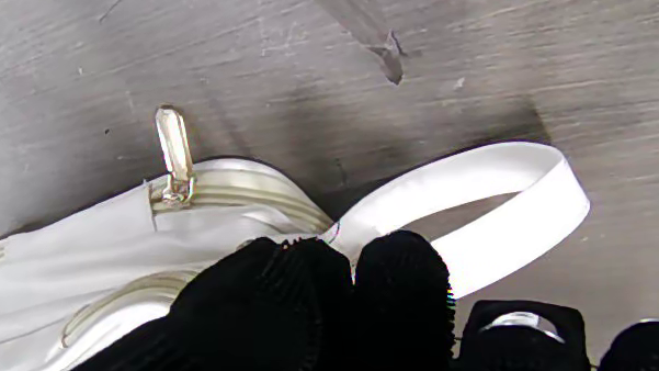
How much further away from here is the spot at column 617, row 302 than the spot at column 49, row 24 (centimeters)? Answer: Approx. 3.3 cm
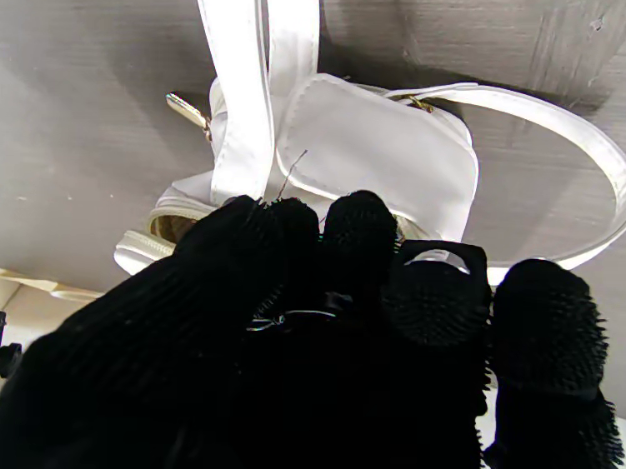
How much further away from here is the spot at column 132, row 56 than the spot at column 473, row 82 (centimeters)? Answer: Approx. 4.4 cm
